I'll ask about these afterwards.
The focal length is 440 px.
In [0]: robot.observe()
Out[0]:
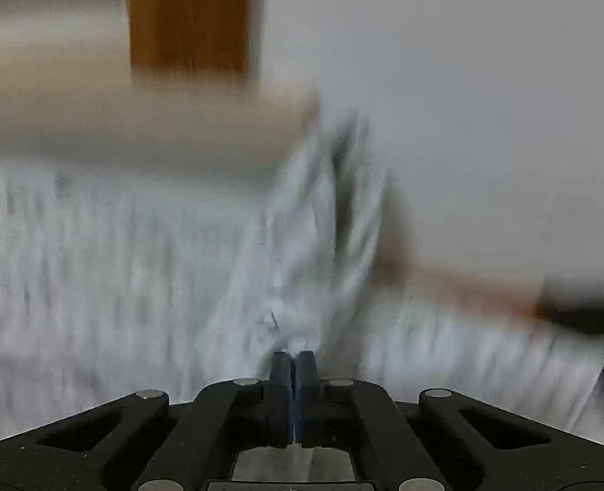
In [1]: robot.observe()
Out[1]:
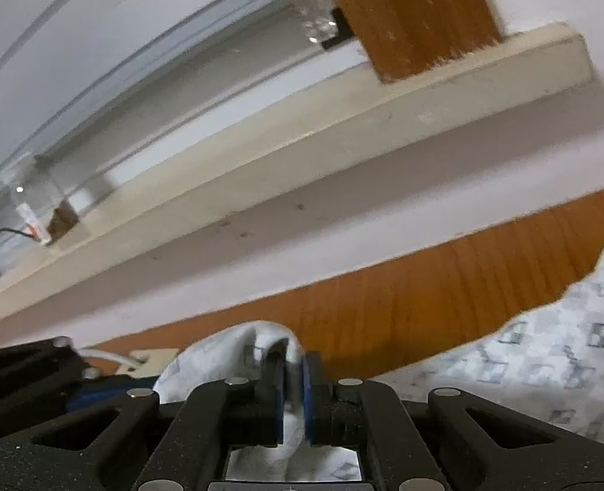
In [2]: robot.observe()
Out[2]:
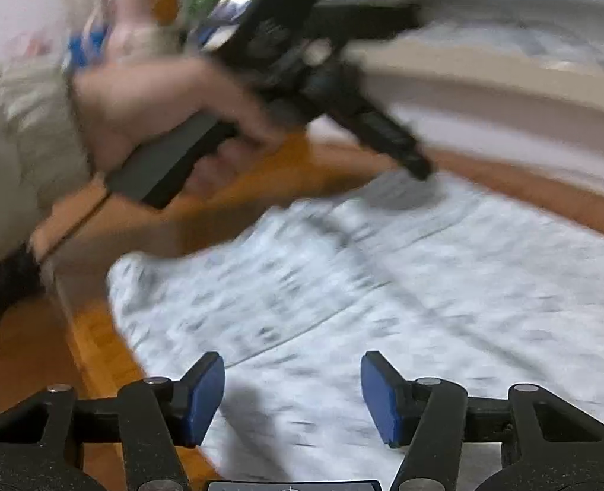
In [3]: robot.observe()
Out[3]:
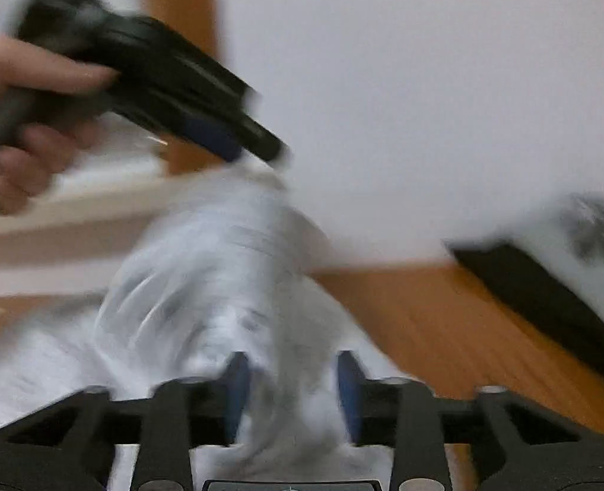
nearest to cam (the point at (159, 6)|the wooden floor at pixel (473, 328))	wooden floor at pixel (473, 328)
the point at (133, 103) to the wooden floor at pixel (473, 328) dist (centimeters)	27
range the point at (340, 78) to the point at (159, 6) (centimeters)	19
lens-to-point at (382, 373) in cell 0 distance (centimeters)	21
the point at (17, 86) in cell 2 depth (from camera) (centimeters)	23
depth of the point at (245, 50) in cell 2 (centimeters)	26
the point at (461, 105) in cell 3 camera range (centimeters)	43
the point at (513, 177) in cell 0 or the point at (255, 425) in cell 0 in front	point at (255, 425) in cell 0
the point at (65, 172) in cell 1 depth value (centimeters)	41
